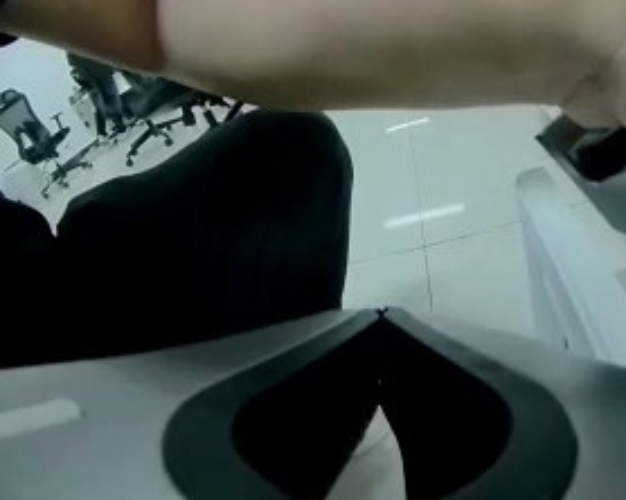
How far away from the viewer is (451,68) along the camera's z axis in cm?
9.1

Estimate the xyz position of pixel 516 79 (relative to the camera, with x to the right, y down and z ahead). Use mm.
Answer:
(62, -50, 83)

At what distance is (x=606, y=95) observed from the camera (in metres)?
0.066

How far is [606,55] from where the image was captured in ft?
0.180

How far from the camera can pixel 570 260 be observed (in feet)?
0.343

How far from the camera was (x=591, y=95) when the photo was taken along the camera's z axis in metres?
0.072

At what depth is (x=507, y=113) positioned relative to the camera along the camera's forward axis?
90.9 centimetres

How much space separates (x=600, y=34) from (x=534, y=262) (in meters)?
0.118

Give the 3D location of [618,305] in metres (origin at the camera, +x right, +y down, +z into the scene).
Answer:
(0.093, 0.024, 0.085)

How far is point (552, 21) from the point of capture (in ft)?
0.190

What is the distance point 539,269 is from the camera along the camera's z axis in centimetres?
14.1

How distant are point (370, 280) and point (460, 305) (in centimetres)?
21.0

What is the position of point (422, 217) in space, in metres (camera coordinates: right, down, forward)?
(0.261, -0.072, 0.796)

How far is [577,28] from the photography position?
0.055 metres
